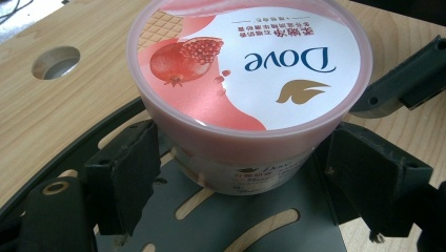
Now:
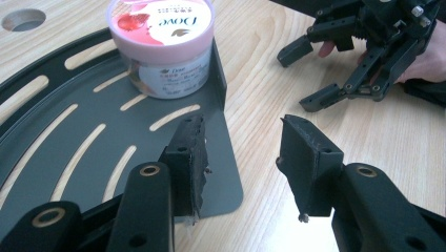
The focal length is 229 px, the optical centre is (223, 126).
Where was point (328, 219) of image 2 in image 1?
out of view
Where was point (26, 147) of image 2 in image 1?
out of view
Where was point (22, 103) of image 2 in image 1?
hidden
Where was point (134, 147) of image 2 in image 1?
out of view
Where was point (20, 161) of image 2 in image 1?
out of view
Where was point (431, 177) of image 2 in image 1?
out of view
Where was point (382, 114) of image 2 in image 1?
out of view
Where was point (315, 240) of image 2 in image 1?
out of view
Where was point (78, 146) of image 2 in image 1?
out of view
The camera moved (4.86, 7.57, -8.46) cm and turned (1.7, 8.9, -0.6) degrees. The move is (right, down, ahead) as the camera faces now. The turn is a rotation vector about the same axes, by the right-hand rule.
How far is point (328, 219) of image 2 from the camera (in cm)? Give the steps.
Same point in image 1: out of view, so can't triangulate
Depth by eye ≈ 19.0 cm
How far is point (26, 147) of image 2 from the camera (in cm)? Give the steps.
Same point in image 1: out of view, so can't triangulate
Depth by eye ≈ 20.2 cm
